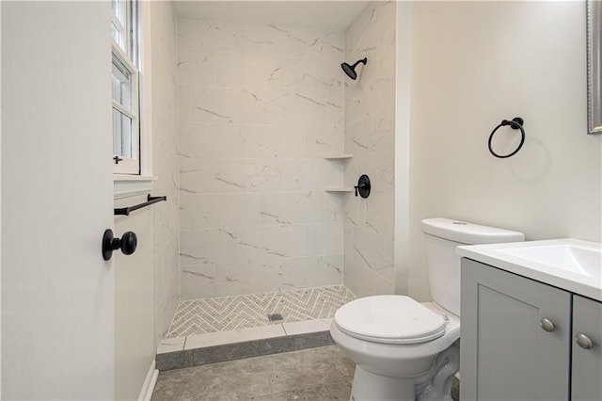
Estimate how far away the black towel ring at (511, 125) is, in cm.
129.0
